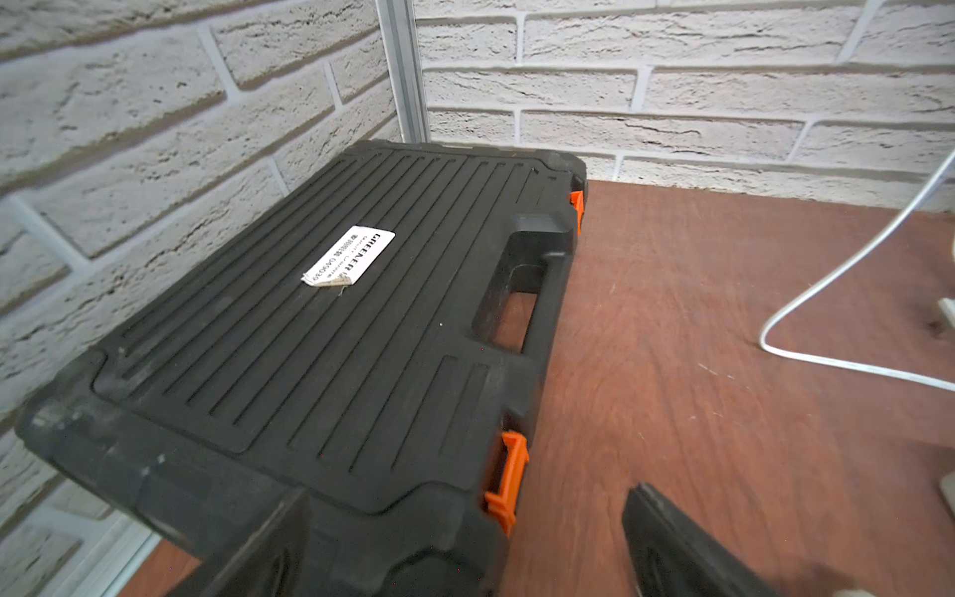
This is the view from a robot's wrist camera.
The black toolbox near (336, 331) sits five inches from the gripper's fingertips.
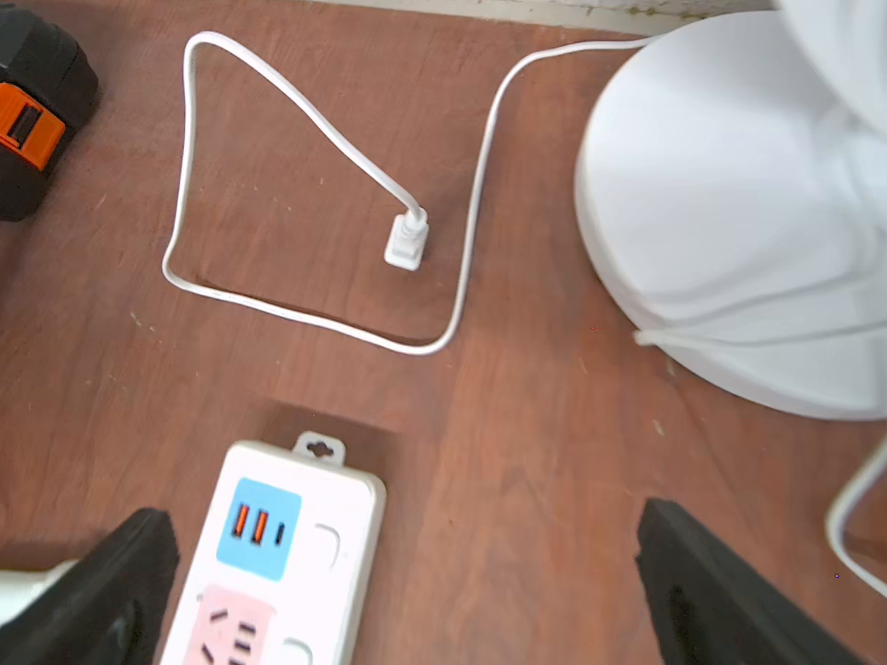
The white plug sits seven inches from the gripper's fingertips.
